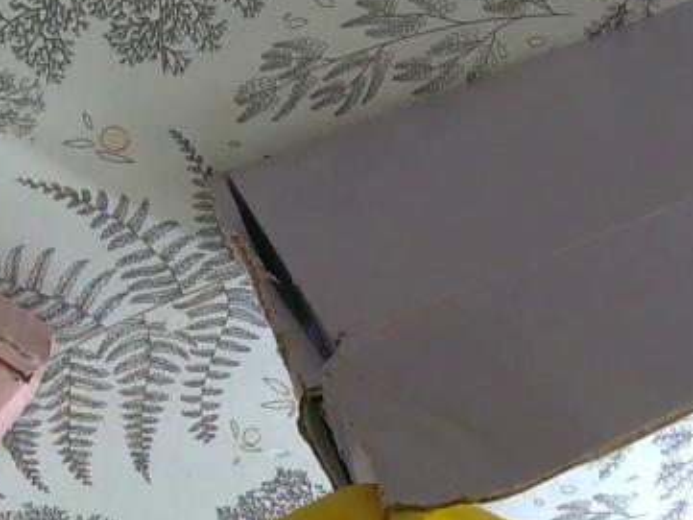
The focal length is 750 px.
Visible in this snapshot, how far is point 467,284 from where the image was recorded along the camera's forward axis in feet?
0.394

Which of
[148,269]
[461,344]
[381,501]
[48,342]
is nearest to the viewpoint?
[381,501]

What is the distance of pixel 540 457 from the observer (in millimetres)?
89

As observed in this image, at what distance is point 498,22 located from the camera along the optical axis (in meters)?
0.232

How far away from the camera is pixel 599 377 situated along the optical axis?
0.097m

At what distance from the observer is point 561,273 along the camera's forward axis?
116mm

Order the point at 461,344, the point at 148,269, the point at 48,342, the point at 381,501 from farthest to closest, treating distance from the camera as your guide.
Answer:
1. the point at 148,269
2. the point at 48,342
3. the point at 461,344
4. the point at 381,501

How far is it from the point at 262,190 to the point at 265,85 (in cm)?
4.2

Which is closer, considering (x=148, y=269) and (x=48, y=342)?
(x=48, y=342)

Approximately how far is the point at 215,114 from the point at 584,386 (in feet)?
0.498

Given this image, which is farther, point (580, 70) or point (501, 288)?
point (580, 70)

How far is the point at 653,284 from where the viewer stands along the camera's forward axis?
0.109 meters

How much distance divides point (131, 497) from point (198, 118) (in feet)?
0.406

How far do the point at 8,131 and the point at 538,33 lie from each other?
161 millimetres

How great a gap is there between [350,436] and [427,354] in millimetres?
17

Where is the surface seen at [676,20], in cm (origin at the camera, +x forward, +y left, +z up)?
(22.9, -10.4, 7.5)

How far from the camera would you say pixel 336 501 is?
85 millimetres

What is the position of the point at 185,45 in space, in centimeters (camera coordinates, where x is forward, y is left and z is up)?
(21.1, 4.5, 6.1)

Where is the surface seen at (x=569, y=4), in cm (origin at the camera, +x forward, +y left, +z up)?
(23.6, -7.2, 8.2)

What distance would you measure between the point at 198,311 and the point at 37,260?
49 mm

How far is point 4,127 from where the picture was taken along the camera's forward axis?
0.205 m

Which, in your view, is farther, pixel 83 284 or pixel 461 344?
pixel 83 284

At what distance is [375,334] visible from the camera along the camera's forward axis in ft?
0.375
